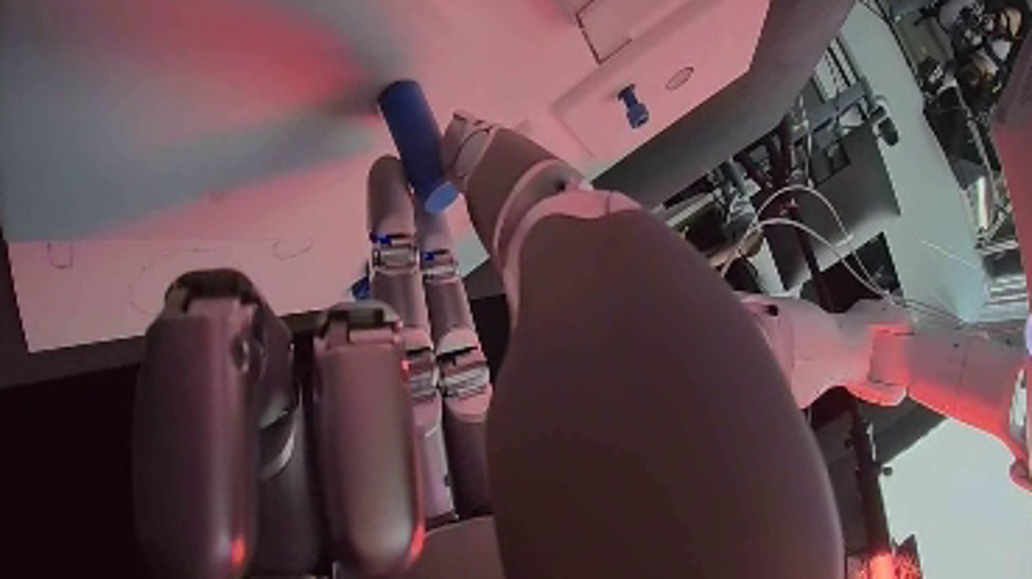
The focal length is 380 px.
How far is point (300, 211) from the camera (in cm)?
16.9
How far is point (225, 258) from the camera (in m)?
0.161
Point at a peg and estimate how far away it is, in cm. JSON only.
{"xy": [415, 138], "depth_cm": 12.5}
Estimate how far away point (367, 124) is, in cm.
14.7
